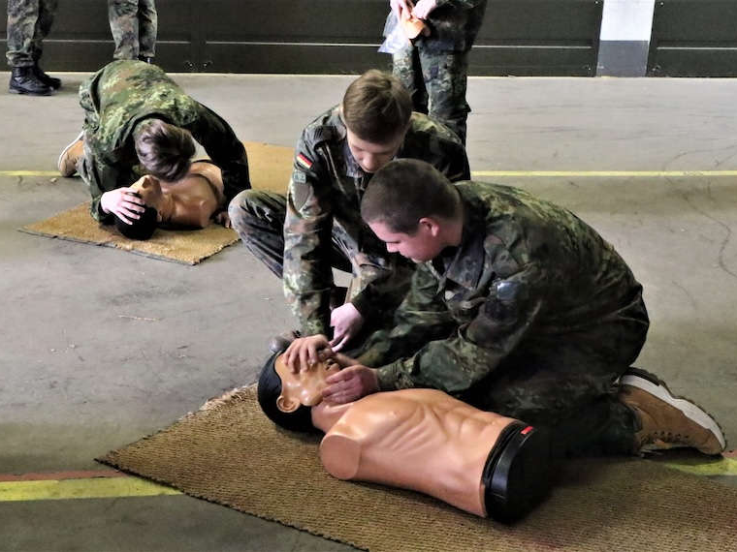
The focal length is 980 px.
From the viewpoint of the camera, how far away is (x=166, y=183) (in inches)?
172

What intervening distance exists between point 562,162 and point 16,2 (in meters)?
3.95

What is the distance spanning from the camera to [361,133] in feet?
8.51

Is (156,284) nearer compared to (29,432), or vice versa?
(29,432)

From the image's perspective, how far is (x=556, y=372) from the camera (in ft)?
8.45

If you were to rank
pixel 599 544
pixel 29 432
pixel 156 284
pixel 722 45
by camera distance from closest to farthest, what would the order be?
pixel 599 544 → pixel 29 432 → pixel 156 284 → pixel 722 45

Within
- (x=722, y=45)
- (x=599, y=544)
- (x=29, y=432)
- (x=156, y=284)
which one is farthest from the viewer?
(x=722, y=45)

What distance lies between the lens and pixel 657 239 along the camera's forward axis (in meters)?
4.47

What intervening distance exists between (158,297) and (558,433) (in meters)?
1.73

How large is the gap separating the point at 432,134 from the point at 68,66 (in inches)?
222

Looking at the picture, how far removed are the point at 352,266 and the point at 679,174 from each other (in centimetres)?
292

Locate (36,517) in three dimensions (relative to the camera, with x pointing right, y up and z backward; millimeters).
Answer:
(-795, -579, -2337)

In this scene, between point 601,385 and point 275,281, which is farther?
point 275,281

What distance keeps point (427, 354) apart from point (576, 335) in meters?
0.40

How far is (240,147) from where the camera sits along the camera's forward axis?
4399mm

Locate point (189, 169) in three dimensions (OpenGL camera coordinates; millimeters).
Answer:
(-809, 480, -4415)

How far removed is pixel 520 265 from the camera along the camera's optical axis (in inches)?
91.3

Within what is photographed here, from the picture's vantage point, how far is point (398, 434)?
2.38m

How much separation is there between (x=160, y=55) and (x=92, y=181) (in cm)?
378

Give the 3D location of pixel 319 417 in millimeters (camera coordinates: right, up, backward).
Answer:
(-132, -383, -2633)

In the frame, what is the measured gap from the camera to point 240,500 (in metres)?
2.42

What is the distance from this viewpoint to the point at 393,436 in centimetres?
238

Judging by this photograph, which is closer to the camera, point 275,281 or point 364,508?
point 364,508
